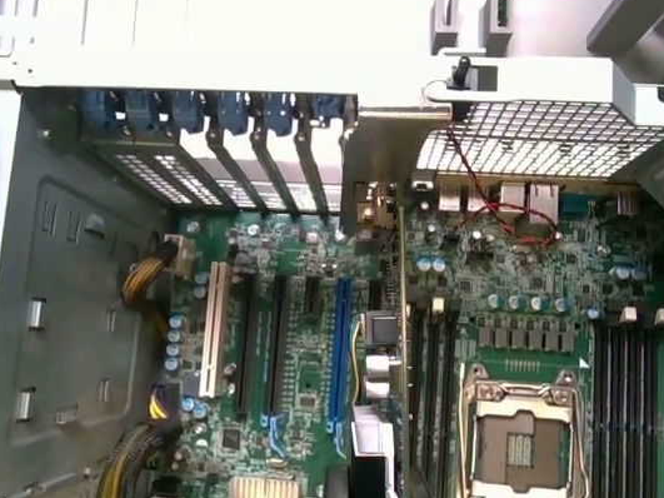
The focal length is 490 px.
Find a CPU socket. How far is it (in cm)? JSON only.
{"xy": [527, 457], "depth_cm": 30.4}
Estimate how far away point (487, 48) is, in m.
0.34
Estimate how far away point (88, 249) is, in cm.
24.6
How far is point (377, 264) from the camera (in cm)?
32.5
